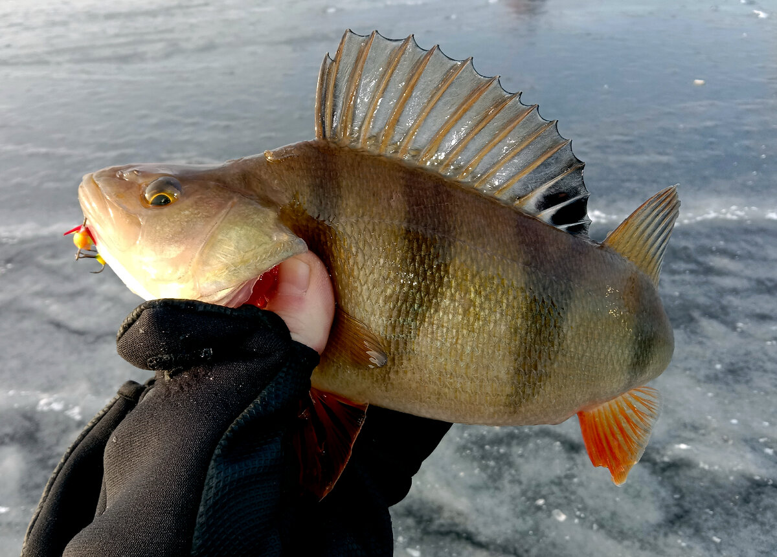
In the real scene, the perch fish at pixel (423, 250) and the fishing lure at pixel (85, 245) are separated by 12 centimetres, point to point.
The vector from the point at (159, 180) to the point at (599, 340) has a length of 18 centimetres.
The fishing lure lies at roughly 24 centimetres from the camera.
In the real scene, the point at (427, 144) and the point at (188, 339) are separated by 12 centimetres, point to point.
